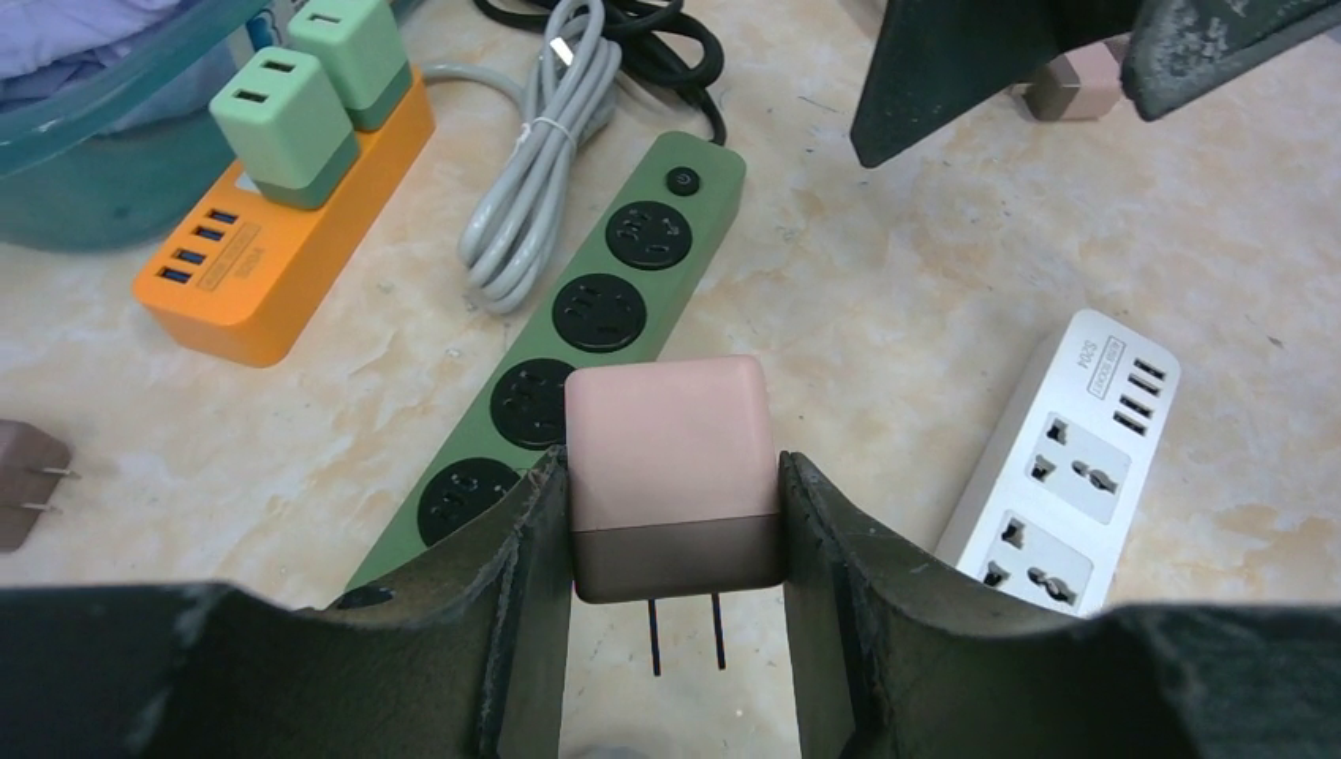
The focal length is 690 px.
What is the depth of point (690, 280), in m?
0.293
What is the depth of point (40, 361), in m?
0.267
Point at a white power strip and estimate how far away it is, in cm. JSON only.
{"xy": [1041, 522], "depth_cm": 24.1}
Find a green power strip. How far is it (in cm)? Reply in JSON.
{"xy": [603, 323], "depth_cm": 26.4}
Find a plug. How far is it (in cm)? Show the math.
Location: (277, 109)
Edge pixels: (239, 158), (338, 99)
Span in pixels = sqrt((338 - 239)^2 + (158 - 99)^2) = 115 px
Physical span: about 4.3 cm
Distance = focal length * physical span / span in pixels = 690 * 4.3 / 115 = 25.8 cm
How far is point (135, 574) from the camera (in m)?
0.233
